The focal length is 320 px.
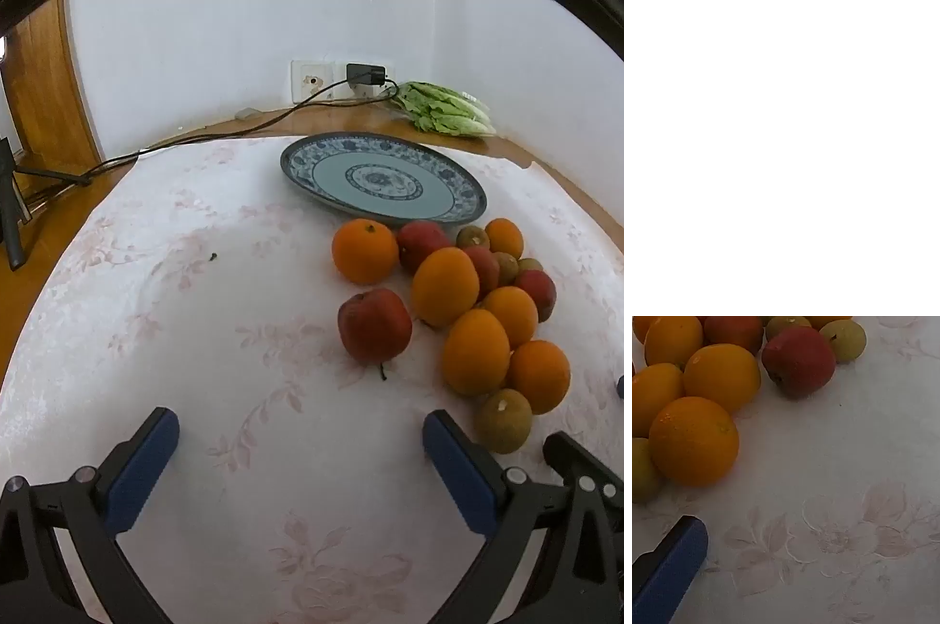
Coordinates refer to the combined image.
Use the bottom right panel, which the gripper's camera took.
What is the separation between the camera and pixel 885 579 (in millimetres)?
106

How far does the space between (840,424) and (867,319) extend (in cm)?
8.3

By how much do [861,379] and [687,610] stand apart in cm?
13.1

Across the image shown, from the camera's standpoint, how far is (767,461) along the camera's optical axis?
0.136 m

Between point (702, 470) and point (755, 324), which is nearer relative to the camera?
point (702, 470)

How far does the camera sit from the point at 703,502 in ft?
0.429

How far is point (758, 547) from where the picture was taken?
119 mm

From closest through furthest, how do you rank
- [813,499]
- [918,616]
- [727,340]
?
[918,616], [813,499], [727,340]

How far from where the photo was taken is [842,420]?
141 mm

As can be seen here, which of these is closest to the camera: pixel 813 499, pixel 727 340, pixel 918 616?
pixel 918 616

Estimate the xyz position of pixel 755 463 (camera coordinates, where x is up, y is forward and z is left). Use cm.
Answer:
(0.2, 13.6, 1.3)

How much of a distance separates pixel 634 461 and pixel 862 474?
9.2 centimetres

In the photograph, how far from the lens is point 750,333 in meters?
0.150

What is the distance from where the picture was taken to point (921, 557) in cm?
10.7

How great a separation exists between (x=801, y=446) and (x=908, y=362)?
0.249ft

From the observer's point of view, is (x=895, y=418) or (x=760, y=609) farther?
(x=895, y=418)

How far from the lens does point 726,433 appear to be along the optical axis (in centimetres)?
11.5

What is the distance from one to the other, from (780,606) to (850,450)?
0.228ft

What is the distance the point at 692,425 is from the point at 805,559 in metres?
0.063

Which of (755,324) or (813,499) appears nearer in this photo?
(813,499)

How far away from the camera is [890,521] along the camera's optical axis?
0.116 meters

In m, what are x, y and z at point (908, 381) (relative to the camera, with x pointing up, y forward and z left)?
(0.044, 0.147, -0.061)

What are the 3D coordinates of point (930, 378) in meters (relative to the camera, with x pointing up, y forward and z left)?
(0.046, 0.146, -0.073)
